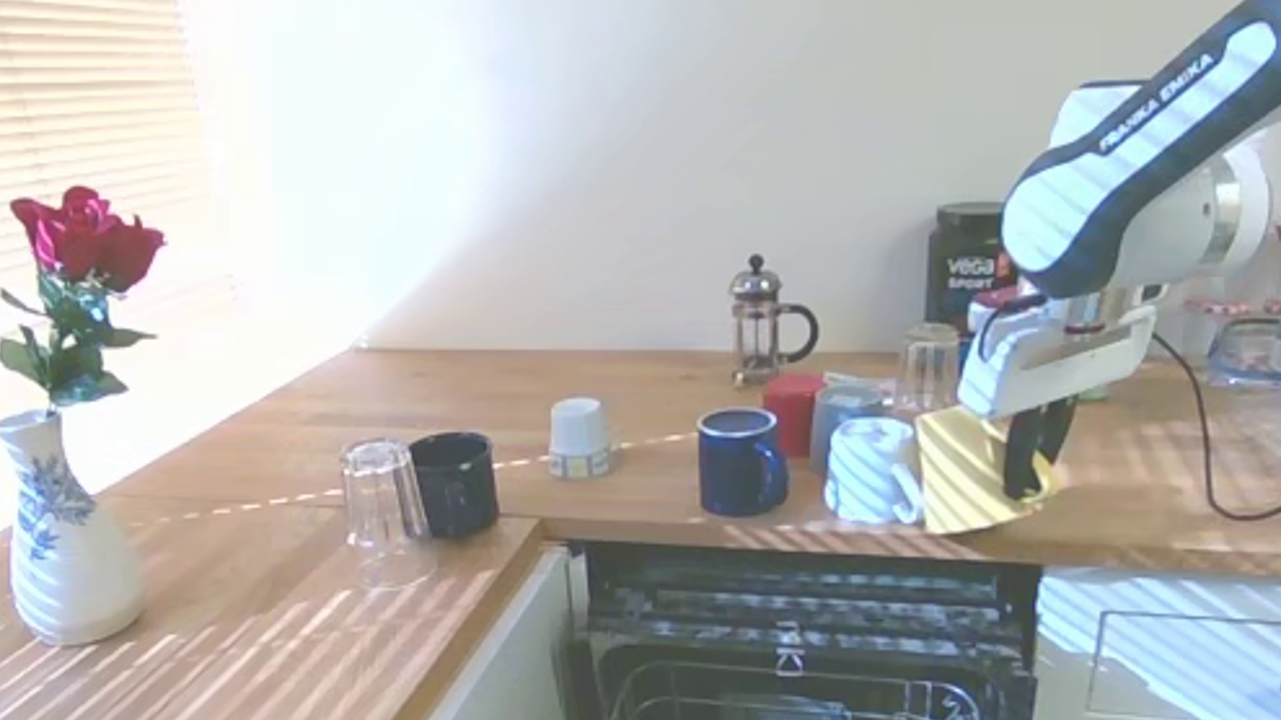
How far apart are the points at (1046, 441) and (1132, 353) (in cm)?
10.3
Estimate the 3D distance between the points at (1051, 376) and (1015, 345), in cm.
6.6
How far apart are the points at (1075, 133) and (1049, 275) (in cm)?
14.8
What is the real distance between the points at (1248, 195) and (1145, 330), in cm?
21.3
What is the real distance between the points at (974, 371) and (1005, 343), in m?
0.034
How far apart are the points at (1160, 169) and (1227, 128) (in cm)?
4.2
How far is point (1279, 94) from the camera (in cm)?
54.2
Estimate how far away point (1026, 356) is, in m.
0.821
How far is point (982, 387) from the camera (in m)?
0.819
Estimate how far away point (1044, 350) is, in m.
0.830
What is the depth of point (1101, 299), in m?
0.796
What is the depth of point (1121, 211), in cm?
63.2
